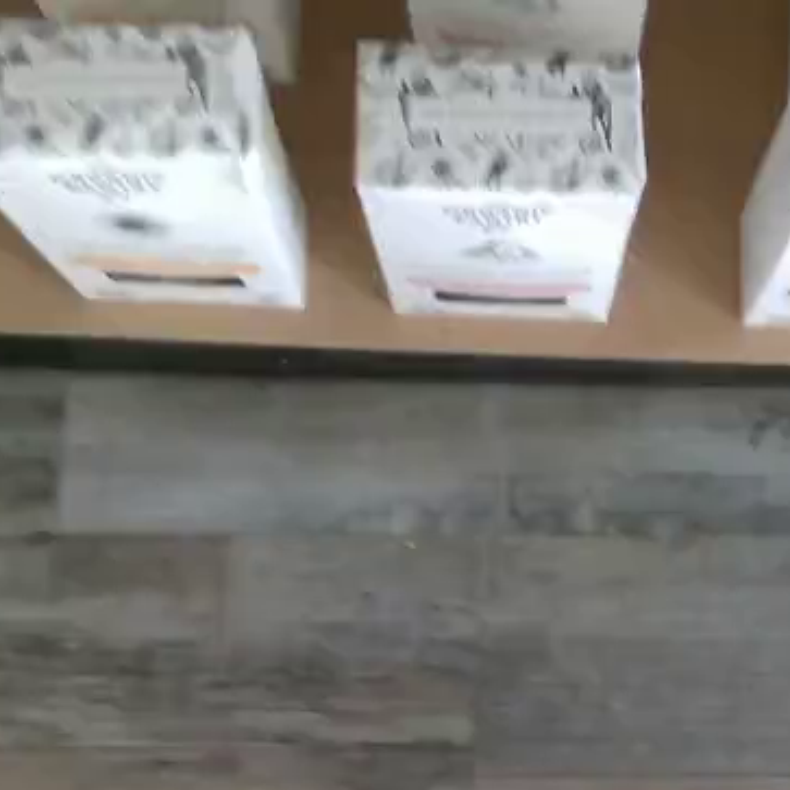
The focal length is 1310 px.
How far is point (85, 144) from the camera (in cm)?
55.1
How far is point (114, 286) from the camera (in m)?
0.705
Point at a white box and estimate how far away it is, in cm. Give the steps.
Pixel: (497, 164)
Opposite edges: (357, 177), (642, 187)
Apparent size = √((642 - 357)² + (187 - 177)²) = 285 px
True size ≈ 12.0 cm
Distance = focal length · true size / apparent size = 1310 · 12.0 / 285 = 55.2 cm
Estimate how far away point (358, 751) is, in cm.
76.5
